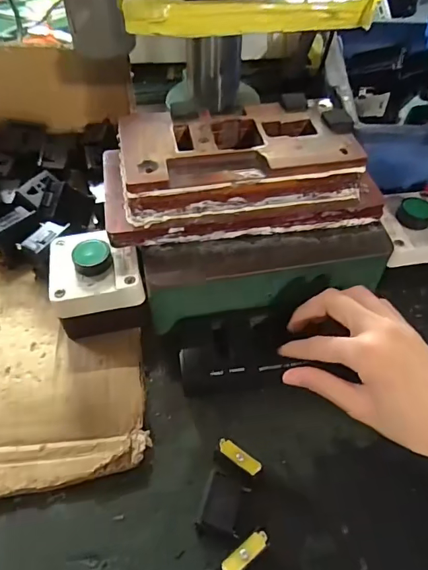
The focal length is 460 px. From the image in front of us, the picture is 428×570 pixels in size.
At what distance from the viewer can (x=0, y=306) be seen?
1.265ft

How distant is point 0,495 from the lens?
0.293 m

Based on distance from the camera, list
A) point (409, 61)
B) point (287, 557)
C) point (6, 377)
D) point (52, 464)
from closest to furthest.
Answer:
point (287, 557)
point (52, 464)
point (6, 377)
point (409, 61)

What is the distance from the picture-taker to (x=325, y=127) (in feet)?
1.176

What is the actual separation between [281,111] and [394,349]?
213 mm

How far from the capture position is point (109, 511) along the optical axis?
294 mm

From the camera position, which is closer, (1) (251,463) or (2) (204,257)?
(1) (251,463)

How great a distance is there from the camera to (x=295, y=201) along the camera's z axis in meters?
0.352

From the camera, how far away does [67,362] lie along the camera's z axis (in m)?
0.356

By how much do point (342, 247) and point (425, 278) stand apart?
107 mm

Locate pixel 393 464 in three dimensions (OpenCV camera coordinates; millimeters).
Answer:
(124, 123, 315)

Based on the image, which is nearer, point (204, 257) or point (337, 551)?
point (337, 551)

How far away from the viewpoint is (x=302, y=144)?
0.346 metres

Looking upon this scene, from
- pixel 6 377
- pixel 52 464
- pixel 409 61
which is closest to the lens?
pixel 52 464

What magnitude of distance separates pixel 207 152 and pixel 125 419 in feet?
0.670

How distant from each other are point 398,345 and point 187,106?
0.241 m

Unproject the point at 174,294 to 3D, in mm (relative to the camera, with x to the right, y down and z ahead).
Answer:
(-29, 7, 339)

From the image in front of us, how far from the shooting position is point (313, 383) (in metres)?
0.314

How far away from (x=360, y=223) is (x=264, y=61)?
0.384 meters

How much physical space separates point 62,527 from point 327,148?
316 millimetres

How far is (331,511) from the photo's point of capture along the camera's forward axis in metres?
0.297

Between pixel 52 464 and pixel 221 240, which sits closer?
pixel 52 464

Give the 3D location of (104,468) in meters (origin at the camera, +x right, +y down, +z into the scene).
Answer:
(-0.072, 0.121, 0.302)
